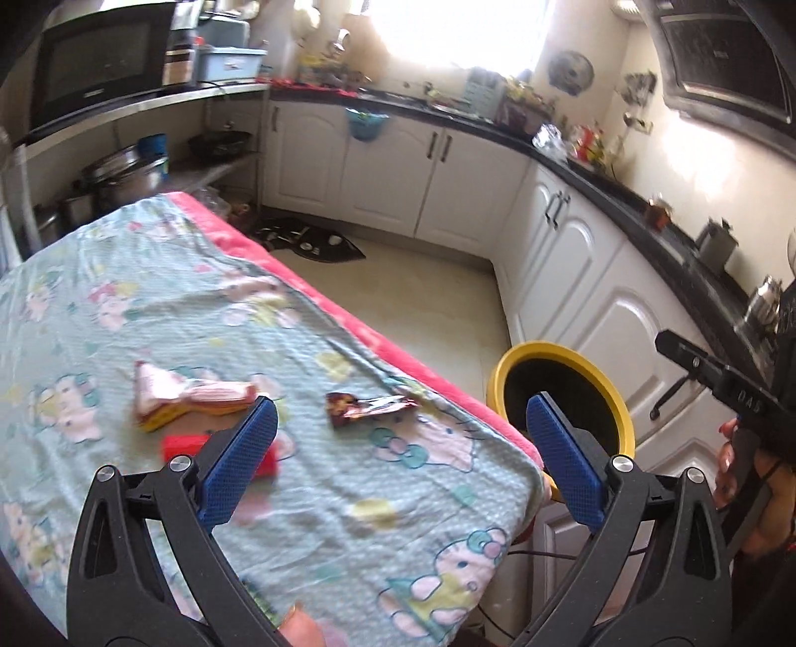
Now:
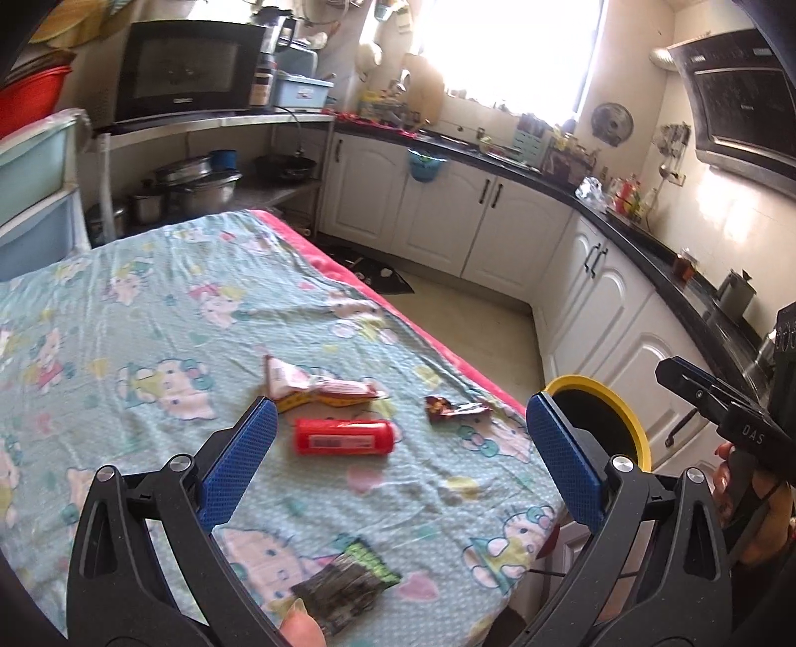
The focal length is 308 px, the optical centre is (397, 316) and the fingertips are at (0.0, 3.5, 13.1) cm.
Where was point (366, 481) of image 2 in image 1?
[250, 509]
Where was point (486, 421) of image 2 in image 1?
[410, 420]
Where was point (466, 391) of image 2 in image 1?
[384, 380]
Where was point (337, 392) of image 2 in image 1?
[208, 401]
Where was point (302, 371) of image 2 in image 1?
[176, 375]
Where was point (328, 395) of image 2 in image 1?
[201, 404]
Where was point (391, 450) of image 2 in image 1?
[280, 469]
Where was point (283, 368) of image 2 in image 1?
[153, 376]
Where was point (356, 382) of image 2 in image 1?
[236, 384]
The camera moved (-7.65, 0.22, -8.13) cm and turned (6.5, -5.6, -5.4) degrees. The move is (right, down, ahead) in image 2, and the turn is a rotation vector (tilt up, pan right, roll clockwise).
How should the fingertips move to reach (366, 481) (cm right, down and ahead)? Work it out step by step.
In image 1: (250, 509)
Lens distortion: too large to triangulate
Depth by eye ≈ 24.7 cm
Right of the camera ≈ -2.8 cm
Down from the camera ≈ 14.8 cm
Offset = (right, down, depth) − fingertips = (-2.8, 14.8, 24.7) − (0.0, 3.5, 13.1) = (-2.8, 11.3, 11.6) cm
Would closing now pinch that exact spot? no
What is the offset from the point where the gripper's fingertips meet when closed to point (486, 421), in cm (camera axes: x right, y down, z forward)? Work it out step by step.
In image 1: (410, 420)
Lens distortion: too large to triangulate
Depth by eye ≈ 33.4 cm
Right of the camera ≈ 10.4 cm
Down from the camera ≈ 12.3 cm
Offset = (right, down, depth) − fingertips = (10.4, 12.3, 33.4) − (0.0, 3.5, 13.1) = (10.4, 8.8, 20.3) cm
Would closing now pinch that exact spot? no
